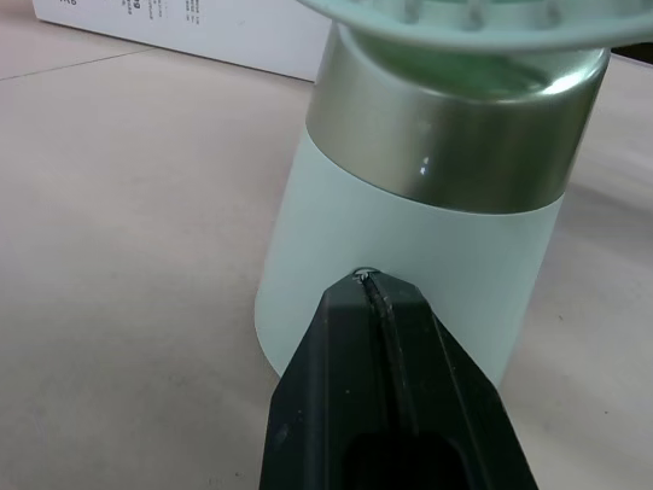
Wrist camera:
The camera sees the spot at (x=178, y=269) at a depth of 15.3 cm.
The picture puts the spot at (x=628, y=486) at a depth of 11.4 cm.
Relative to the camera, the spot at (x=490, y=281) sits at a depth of 10.5 cm.
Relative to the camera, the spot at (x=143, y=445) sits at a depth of 10.6 cm.
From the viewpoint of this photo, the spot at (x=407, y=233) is 9.8 cm away.
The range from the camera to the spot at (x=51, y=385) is 11.4 cm.
